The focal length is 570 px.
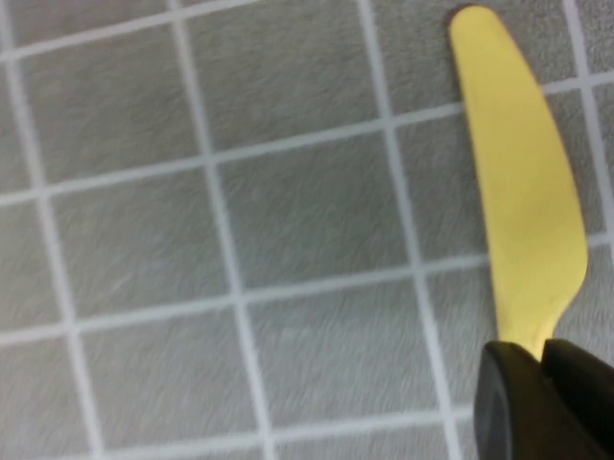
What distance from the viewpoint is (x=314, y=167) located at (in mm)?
168

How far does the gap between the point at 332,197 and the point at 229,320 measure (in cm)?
4.9

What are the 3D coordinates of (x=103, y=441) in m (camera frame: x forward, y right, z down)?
(0.185, -0.065, 0.067)

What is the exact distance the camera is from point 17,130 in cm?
18.1

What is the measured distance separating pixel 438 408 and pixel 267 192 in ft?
0.268

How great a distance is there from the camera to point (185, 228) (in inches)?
6.90

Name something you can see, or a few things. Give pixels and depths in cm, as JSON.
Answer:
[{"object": "knife", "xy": [524, 182], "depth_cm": 16.4}]

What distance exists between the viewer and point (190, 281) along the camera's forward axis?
0.177 m

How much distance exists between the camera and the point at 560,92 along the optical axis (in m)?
0.162

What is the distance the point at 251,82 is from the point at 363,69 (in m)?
0.033

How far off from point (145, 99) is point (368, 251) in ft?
0.268

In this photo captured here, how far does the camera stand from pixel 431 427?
0.559 feet

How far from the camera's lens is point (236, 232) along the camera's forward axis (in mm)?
172

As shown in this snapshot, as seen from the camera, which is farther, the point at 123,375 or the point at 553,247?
the point at 123,375

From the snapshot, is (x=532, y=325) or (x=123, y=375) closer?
(x=532, y=325)

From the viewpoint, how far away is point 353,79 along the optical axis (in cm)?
16.6

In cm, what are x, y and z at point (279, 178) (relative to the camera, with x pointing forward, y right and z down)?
(16.9, -0.8, -1.6)
